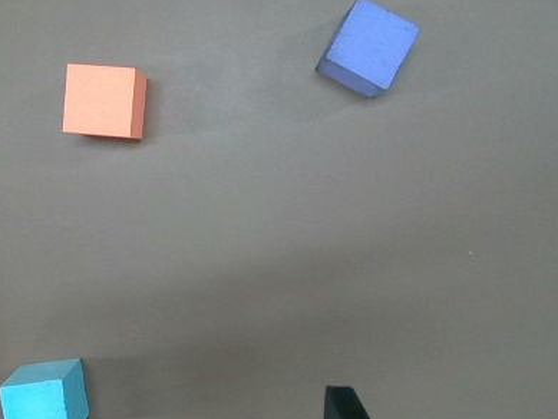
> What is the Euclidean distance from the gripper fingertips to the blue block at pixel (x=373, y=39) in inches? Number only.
15.3
